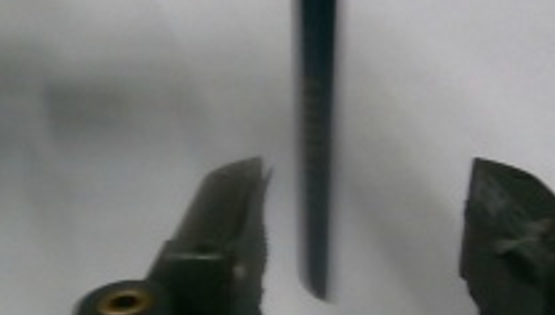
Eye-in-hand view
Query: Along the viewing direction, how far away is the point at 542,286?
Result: roughly 73 millimeters
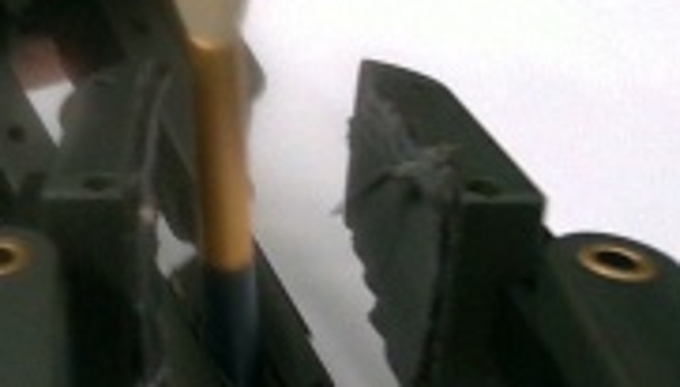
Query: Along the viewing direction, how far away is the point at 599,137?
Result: roughly 384 millimeters
